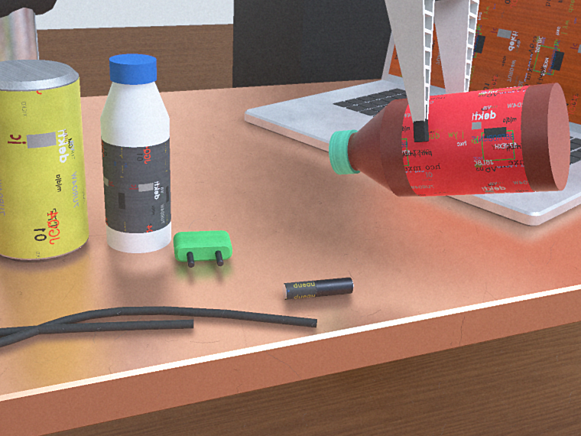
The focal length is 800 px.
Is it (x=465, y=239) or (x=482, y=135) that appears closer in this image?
(x=482, y=135)

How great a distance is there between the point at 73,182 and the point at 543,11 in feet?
1.776

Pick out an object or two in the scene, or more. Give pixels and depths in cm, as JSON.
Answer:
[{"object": "bottle", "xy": [464, 144], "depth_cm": 47.2}, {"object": "battery", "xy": [317, 288], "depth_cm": 49.8}, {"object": "can", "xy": [36, 161], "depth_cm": 49.8}]

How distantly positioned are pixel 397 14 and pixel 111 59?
185 millimetres

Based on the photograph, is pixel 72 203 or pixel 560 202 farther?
pixel 560 202

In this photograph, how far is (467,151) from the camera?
47.2 cm

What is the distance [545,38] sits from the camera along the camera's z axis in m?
0.827

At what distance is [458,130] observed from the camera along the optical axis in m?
0.474

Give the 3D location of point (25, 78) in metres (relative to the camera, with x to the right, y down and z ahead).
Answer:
(-0.162, -0.085, 0.487)

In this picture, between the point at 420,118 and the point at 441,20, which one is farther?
the point at 441,20

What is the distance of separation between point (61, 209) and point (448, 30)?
28.3 cm

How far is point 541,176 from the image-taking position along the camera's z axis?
460 mm

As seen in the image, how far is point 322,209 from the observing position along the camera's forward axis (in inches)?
24.90

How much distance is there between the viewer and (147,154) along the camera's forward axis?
0.522 m

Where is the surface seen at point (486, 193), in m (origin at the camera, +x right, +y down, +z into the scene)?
(0.121, -0.015, 0.493)

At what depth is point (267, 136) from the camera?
79.4cm

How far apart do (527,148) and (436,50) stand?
1.611 ft

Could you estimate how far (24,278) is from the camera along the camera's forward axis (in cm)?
51.0
